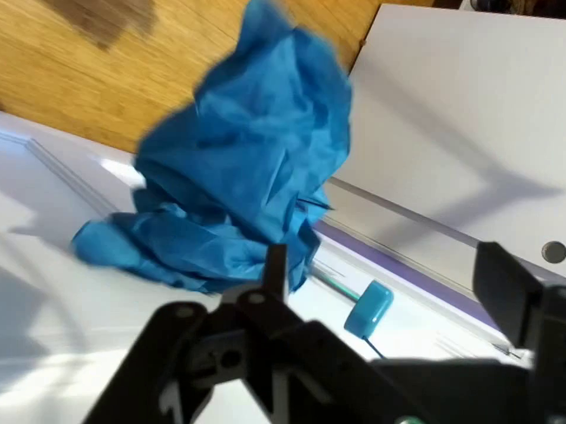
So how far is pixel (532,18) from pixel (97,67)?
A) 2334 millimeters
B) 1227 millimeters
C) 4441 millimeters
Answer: B
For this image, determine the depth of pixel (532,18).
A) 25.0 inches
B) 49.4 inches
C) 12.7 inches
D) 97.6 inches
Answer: B
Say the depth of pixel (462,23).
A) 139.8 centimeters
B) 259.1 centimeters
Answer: A
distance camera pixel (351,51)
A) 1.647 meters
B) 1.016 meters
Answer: A
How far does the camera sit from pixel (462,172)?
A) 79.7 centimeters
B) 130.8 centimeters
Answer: B
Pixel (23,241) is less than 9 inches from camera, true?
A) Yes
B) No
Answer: B
